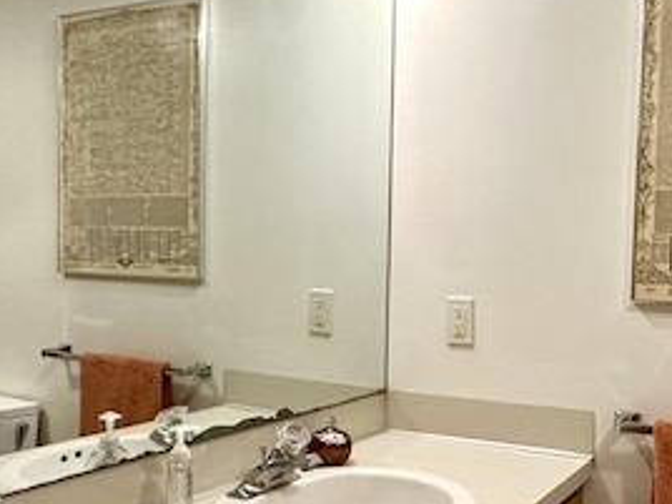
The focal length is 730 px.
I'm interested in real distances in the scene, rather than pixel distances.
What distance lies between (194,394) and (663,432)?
960 millimetres

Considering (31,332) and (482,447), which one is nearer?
(31,332)

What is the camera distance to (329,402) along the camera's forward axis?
69.1 inches

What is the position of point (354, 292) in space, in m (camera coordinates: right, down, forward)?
(0.06, 0.10, 1.86)

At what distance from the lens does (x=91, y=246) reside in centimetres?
143

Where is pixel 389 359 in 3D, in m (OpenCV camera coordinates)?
(0.15, 0.28, 1.86)

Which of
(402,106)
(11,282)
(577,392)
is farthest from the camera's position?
(402,106)

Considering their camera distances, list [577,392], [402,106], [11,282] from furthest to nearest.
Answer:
1. [402,106]
2. [577,392]
3. [11,282]

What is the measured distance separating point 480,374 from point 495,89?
0.68 metres

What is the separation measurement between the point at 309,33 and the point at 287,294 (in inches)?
24.9

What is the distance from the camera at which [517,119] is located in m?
1.65

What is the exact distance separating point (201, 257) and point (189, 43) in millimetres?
442

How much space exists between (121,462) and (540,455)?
2.80 feet

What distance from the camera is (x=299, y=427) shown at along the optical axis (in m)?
1.58

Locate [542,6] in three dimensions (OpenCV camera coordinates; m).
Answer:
(0.47, -0.56, 1.61)

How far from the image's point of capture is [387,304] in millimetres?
1869

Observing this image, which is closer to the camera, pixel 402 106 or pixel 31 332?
pixel 31 332

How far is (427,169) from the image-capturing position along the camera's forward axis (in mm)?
1800

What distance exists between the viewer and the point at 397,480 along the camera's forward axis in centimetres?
145

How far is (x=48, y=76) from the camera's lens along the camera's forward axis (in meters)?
1.35

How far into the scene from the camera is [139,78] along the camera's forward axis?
1.52m

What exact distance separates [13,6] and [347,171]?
79cm
